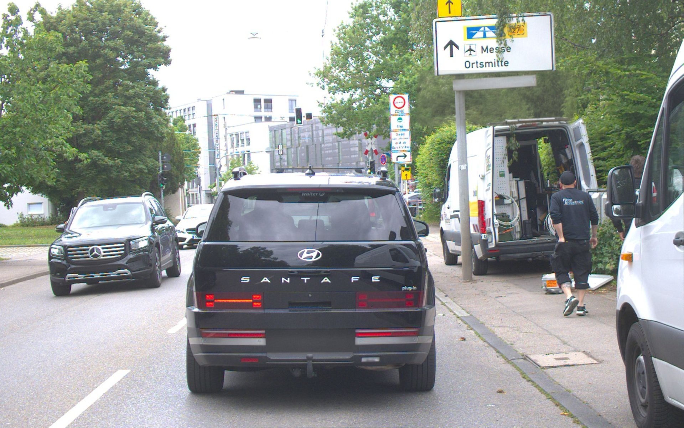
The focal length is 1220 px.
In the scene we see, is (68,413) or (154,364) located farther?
(154,364)

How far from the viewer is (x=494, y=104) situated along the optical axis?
20.5 m

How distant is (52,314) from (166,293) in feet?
10.4

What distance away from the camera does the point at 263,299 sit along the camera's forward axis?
27.6 feet

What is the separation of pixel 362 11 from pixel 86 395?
171 feet

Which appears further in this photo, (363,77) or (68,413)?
(363,77)

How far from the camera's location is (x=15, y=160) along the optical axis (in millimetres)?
33106

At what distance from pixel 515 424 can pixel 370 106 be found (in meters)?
50.9

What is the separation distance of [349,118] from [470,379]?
51.5 m

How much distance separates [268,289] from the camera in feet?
27.3

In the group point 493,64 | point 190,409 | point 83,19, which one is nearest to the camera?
point 190,409

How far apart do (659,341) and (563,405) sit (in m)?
2.19

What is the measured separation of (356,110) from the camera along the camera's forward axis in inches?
2417

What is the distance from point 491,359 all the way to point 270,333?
3.76 m

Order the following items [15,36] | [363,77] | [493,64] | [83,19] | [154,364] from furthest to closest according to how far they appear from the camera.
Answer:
1. [363,77]
2. [83,19]
3. [15,36]
4. [493,64]
5. [154,364]

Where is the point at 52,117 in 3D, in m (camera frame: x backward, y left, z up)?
(-32.93, 7.76, 2.47)

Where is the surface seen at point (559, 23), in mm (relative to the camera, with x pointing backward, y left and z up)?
(-20276, -3658, 3063)

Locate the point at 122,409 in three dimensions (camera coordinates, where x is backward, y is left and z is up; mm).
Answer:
(-8746, 1554, -1421)

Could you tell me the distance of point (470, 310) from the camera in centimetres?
1581

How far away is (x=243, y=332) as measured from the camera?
329 inches

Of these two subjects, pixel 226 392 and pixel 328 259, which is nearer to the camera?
pixel 328 259

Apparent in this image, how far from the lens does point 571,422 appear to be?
8279mm

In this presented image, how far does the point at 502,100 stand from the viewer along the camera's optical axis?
20.5m
